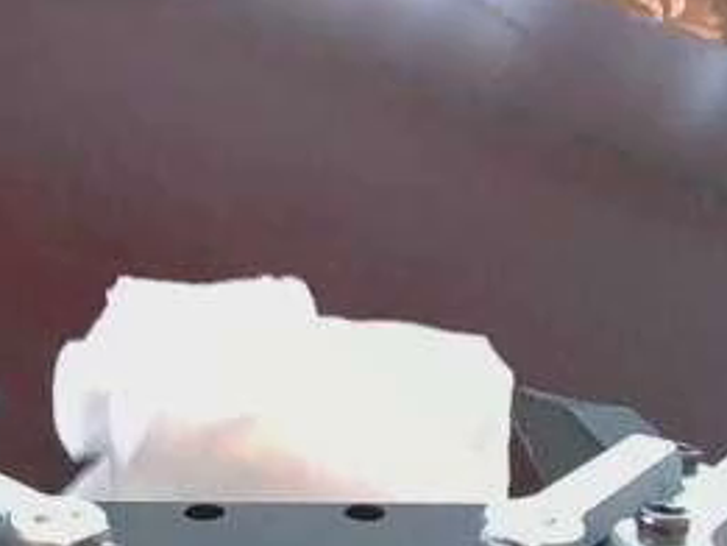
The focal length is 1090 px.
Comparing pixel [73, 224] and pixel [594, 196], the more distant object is pixel [594, 196].
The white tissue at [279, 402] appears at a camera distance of 0.198 m.
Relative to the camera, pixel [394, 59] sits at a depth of 0.328 m.
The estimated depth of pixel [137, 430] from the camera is 0.192 m.
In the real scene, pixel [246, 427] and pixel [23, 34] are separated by 0.166 m, point to point.
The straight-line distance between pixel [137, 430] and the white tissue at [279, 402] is 0.026 m.
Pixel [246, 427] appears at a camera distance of 0.193 m.
